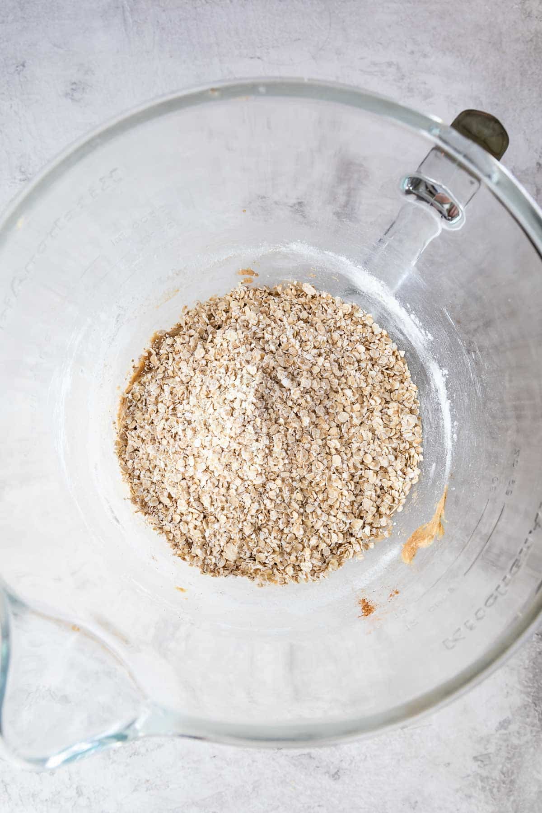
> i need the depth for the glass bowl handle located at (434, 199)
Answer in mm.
Approximately 323 mm
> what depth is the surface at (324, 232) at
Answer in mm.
Approximately 373 mm
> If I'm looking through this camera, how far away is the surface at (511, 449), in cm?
Approximately 34.6 cm
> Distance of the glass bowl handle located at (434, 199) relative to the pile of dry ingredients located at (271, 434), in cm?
Approximately 11.3 cm
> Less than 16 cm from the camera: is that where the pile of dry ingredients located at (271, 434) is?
No
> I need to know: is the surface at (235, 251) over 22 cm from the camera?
Yes
